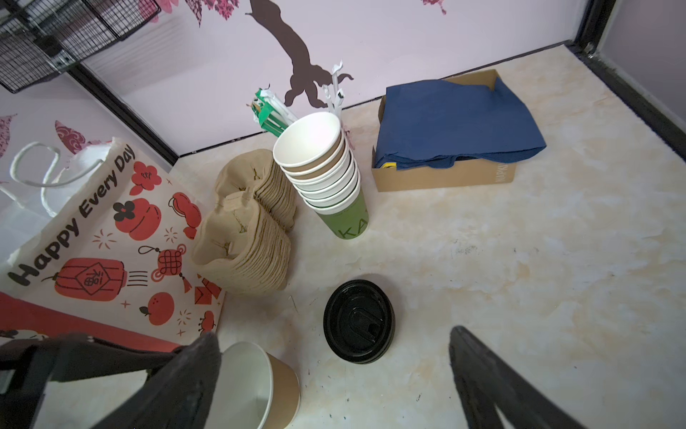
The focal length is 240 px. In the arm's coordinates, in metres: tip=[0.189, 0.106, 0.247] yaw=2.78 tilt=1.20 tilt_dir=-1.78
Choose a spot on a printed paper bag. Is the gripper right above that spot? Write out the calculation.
Printed paper bag: at (112, 241)
Where the gripper would land: (417, 398)
Gap right in the image ≈ -0.313 m
Gap up in the image ≈ 0.139 m
Image right, in the arm's axes = (cos(yaw), sin(yaw)) = (cos(2.78), sin(2.78)) = (-0.935, 0.354)
Image up, in the arm's axes = (-sin(yaw), cos(yaw)) = (-0.354, -0.935)
Move = gap right * image right + gap up * image up = -0.313 * (-0.935, 0.354) + 0.139 * (-0.354, -0.935) = (0.243, -0.241) m
New position = tip + move = (0.189, 0.106) + (0.243, -0.241) = (0.432, -0.135) m
Distance to move = sqrt(0.243^2 + (-0.241)^2) = 0.342 m
Lined up (within 0.02 m)? 0.342 >= 0.02, so no
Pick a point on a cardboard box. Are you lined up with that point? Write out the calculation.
Cardboard box: at (445, 177)
Where the gripper would land: (417, 398)
Gap right in the image ≈ 0.101 m
Gap up in the image ≈ 0.257 m
Image right, in the arm's axes = (cos(yaw), sin(yaw)) = (cos(2.78), sin(2.78)) = (-0.935, 0.354)
Image up, in the arm's axes = (-sin(yaw), cos(yaw)) = (-0.354, -0.935)
Move = gap right * image right + gap up * image up = 0.101 * (-0.935, 0.354) + 0.257 * (-0.354, -0.935) = (-0.185, -0.205) m
New position = tip + move = (0.189, 0.106) + (-0.185, -0.205) = (0.004, -0.099) m
Distance to move = sqrt((-0.185)^2 + (-0.205)^2) = 0.276 m
Lined up (within 0.02 m)? 0.276 >= 0.02, so no
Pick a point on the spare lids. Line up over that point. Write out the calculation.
Spare lids: at (358, 321)
Where the gripper would land: (417, 398)
Gap right in the image ≈ -0.056 m
Gap up in the image ≈ 0.075 m
Image right, in the arm's axes = (cos(yaw), sin(yaw)) = (cos(2.78), sin(2.78)) = (-0.935, 0.354)
Image up, in the arm's axes = (-sin(yaw), cos(yaw)) = (-0.354, -0.935)
Move = gap right * image right + gap up * image up = -0.056 * (-0.935, 0.354) + 0.075 * (-0.354, -0.935) = (0.026, -0.090) m
New position = tip + move = (0.189, 0.106) + (0.026, -0.090) = (0.215, 0.016) m
Distance to move = sqrt(0.026^2 + (-0.090)^2) = 0.094 m
Lined up to begin with (within 0.02 m)? 0.094 >= 0.02, so no
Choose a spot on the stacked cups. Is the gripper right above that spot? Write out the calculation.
Stacked cups: at (318, 166)
Where the gripper would land: (417, 398)
Gap right in the image ≈ -0.045 m
Gap up in the image ≈ 0.183 m
Image right, in the arm's axes = (cos(yaw), sin(yaw)) = (cos(2.78), sin(2.78)) = (-0.935, 0.354)
Image up, in the arm's axes = (-sin(yaw), cos(yaw)) = (-0.354, -0.935)
Move = gap right * image right + gap up * image up = -0.045 * (-0.935, 0.354) + 0.183 * (-0.354, -0.935) = (-0.023, -0.187) m
New position = tip + move = (0.189, 0.106) + (-0.023, -0.187) = (0.166, -0.081) m
Distance to move = sqrt((-0.023)^2 + (-0.187)^2) = 0.188 m
Lined up (within 0.02 m)? 0.188 >= 0.02, so no
